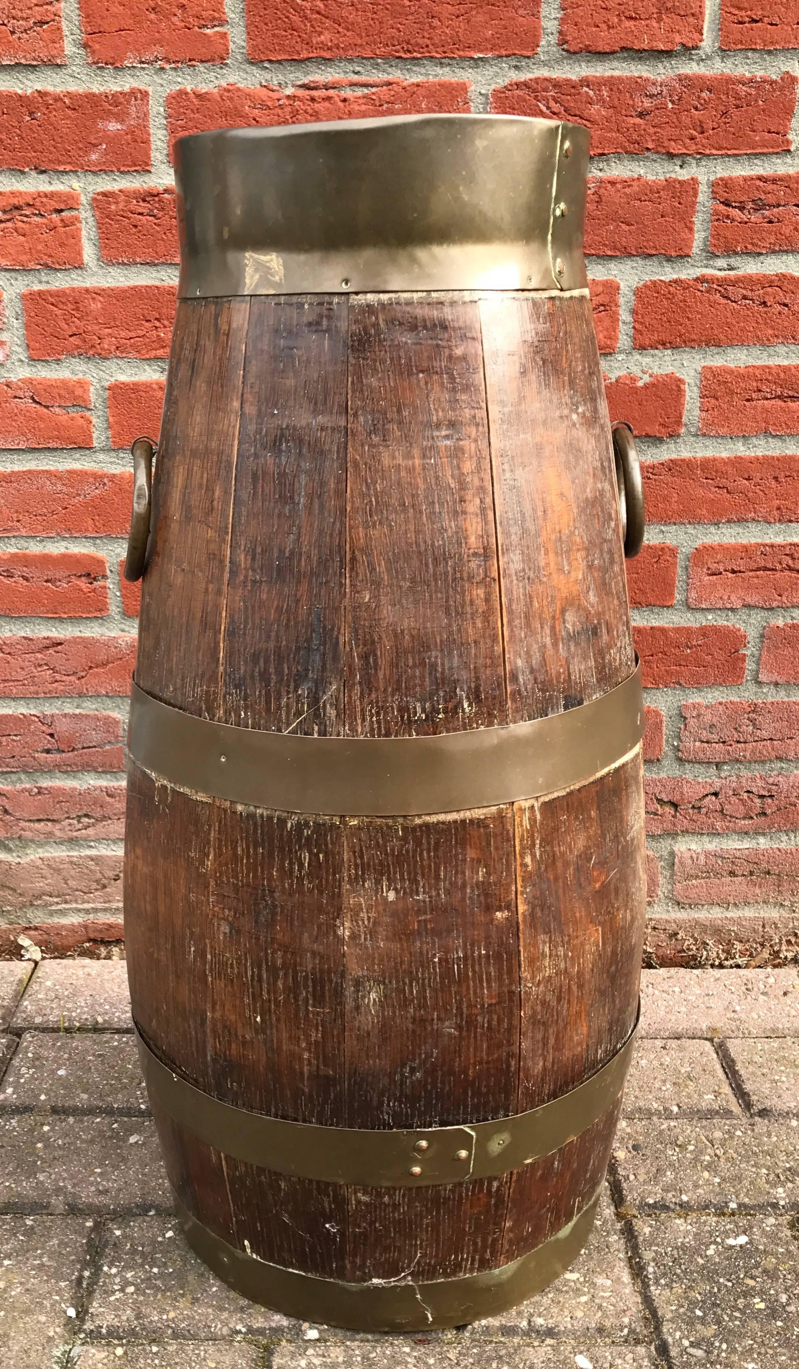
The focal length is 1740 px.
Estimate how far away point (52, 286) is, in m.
1.266
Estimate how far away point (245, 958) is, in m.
0.982
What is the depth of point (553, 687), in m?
0.972
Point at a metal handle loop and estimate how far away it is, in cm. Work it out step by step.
Pixel: (140, 508)
Endpoints: (134, 579), (145, 437)
Span in the image = sqrt((145 - 134)^2 + (579 - 437)^2) = 142 px
Real span: about 8.3 cm
Depth = focal length * real span / span in the image = 1740 * 8.3 / 142 = 101.7 cm
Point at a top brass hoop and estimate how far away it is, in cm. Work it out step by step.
Pixel: (385, 204)
Endpoints: (179, 213), (582, 200)
Span in the image = sqrt((582 - 179)^2 + (213 - 200)^2) = 403 px
Real span: about 21.5 cm
Depth = focal length * real span / span in the image = 1740 * 21.5 / 403 = 92.8 cm
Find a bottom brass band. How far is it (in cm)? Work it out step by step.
Pixel: (383, 1145)
Endpoints: (153, 1108), (597, 1120)
Span in the image = sqrt((597 - 153)^2 + (1120 - 1108)^2) = 444 px
Real span: about 25.4 cm
Depth = focal length * real span / span in the image = 1740 * 25.4 / 444 = 99.5 cm
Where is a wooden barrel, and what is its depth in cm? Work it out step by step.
Pixel: (387, 723)
Endpoints: (379, 123), (387, 1323)
Span in the image = sqrt((387 - 379)^2 + (1323 - 123)^2) = 1200 px
Real span: about 66.3 cm
Depth = focal length * real span / span in the image = 1740 * 66.3 / 1200 = 96.1 cm
